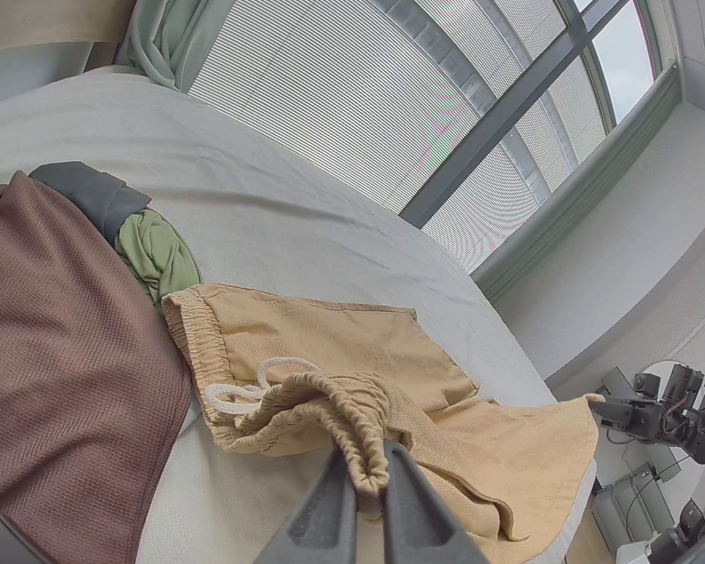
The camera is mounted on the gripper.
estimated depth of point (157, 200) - 335 mm
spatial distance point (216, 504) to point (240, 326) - 146 mm
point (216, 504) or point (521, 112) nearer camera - point (216, 504)
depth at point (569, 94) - 1174 mm
